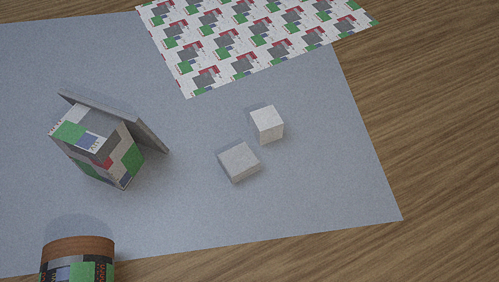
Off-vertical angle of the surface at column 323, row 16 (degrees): 90
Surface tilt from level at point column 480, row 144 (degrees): 0
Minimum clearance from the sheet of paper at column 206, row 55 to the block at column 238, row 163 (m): 0.096
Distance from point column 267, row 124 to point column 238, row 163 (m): 0.051
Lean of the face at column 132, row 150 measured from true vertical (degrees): 0
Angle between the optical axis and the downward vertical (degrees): 33
